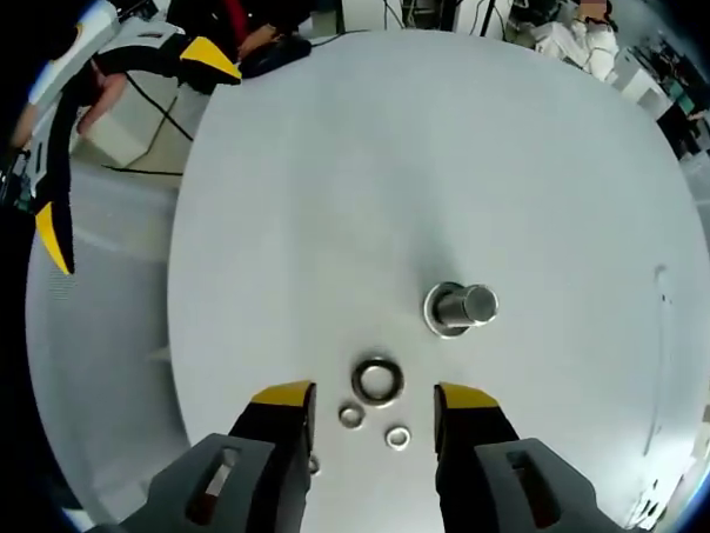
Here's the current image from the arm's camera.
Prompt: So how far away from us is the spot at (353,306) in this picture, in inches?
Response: roughly 6.7 in

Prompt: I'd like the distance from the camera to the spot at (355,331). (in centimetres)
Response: roughly 16.5 cm

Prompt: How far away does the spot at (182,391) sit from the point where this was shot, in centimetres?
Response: roughly 16.6 cm

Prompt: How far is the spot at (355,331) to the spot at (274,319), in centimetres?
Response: roughly 6.0 cm

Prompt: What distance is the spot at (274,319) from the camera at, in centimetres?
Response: roughly 17.3 cm

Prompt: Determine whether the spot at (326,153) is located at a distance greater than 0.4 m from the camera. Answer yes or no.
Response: no

